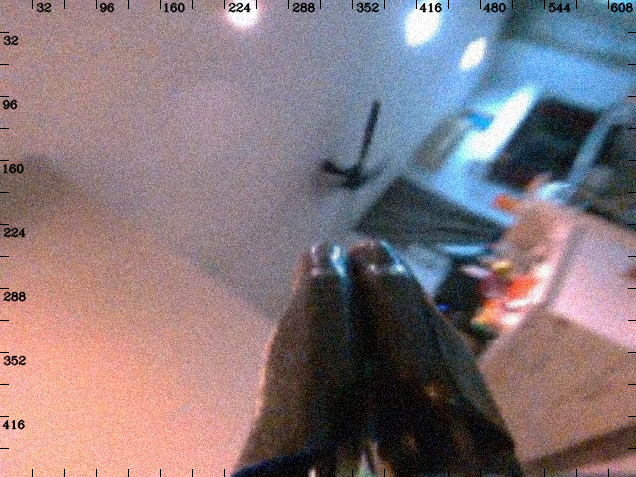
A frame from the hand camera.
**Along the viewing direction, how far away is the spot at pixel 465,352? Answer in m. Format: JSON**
{"value_m": 0.068}

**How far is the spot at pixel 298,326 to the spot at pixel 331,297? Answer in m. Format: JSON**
{"value_m": 0.008}

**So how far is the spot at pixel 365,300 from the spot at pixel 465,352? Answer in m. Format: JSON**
{"value_m": 0.019}

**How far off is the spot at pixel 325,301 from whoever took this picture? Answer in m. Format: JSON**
{"value_m": 0.068}

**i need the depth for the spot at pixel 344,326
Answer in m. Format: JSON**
{"value_m": 0.066}

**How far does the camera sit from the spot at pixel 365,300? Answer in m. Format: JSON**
{"value_m": 0.076}

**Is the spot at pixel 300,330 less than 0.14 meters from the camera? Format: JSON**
{"value": true}

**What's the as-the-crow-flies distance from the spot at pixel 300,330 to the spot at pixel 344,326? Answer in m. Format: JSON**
{"value_m": 0.007}

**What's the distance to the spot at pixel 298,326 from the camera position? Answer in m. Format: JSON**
{"value_m": 0.065}

